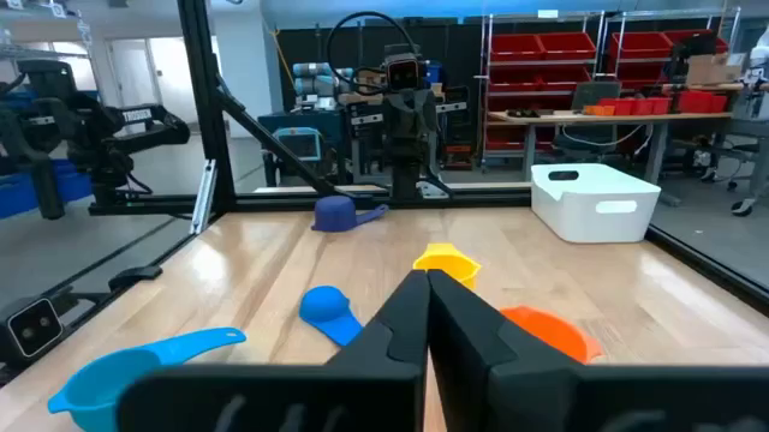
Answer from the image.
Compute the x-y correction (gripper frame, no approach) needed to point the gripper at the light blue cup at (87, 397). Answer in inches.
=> 9.1 in left and 6.6 in down
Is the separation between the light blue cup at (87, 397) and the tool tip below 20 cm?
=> no
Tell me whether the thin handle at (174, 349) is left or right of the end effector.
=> left
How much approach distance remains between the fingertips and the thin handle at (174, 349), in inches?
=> 6.5 in
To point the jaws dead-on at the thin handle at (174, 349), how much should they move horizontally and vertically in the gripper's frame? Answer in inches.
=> 7.3 in left and 6.3 in down
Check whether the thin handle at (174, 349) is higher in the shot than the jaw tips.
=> no
